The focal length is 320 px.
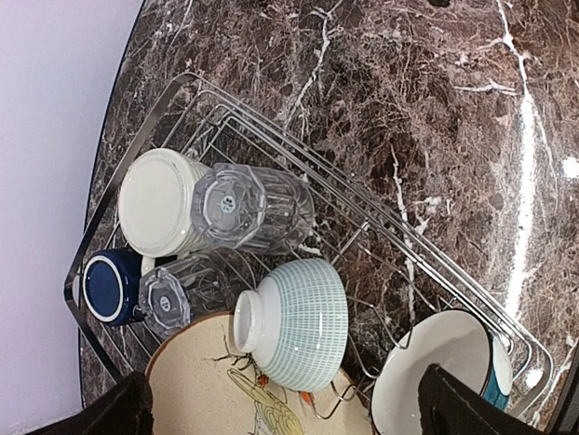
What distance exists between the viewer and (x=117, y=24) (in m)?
0.465

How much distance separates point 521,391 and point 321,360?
0.237 m

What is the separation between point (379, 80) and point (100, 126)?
47.1cm

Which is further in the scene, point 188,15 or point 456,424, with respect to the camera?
point 188,15

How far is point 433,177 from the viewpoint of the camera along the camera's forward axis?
29.0 cm

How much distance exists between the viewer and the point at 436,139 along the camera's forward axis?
29.1 cm

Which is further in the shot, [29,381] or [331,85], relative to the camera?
[29,381]

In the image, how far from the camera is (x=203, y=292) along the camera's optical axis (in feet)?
0.855

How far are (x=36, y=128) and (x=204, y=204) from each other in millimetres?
375

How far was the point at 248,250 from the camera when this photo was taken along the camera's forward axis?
0.248 metres

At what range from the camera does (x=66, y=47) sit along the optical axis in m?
0.387

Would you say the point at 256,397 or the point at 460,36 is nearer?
the point at 256,397

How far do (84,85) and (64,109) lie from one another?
57mm

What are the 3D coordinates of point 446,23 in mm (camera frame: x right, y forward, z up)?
(181, 289, 221)

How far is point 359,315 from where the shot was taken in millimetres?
306

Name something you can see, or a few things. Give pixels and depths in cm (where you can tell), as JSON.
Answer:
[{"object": "cream mug", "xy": [159, 201], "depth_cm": 26.5}, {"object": "dark blue mug", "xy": [110, 286], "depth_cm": 28.3}, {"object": "glass", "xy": [254, 205]}, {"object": "leaf-patterned plate", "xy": [198, 397], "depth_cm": 20.6}, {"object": "bowl", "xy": [301, 321], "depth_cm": 20.6}]

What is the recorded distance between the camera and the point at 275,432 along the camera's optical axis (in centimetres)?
21.0

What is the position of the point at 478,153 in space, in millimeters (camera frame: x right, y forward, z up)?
(187, 275, 64)
